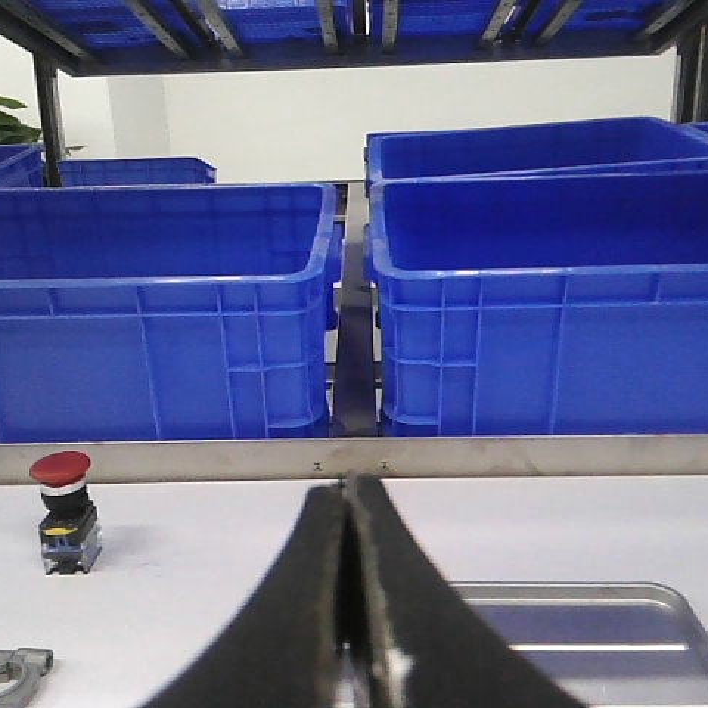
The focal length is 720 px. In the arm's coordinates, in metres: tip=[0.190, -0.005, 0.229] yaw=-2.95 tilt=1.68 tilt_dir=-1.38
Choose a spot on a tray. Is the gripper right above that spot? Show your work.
Tray: pixel (604, 636)
Going straight down, the gripper lands: below the image
Gap right in the image ≈ 0.133 m
Gap up in the image ≈ 0.254 m
Image right, in the arm's axes = (cos(yaw), sin(yaw)) = (cos(-2.95), sin(-2.95)) = (-0.982, -0.190)
Image up, in the arm's axes = (-sin(yaw), cos(yaw)) = (0.190, -0.982)
Move = gap right × image right + gap up × image up = 0.133 × (-0.982, -0.190) + 0.254 × (0.190, -0.982) = (-0.082, -0.275) m
Target = tip + move = (0.190, -0.005) + (-0.082, -0.275) = (0.108, -0.280) m
Distance to move = √((-0.082)² + (-0.275)²) = 0.287 m
Lined up (within 0.02 m)? 0.287 ≥ 0.02, so no
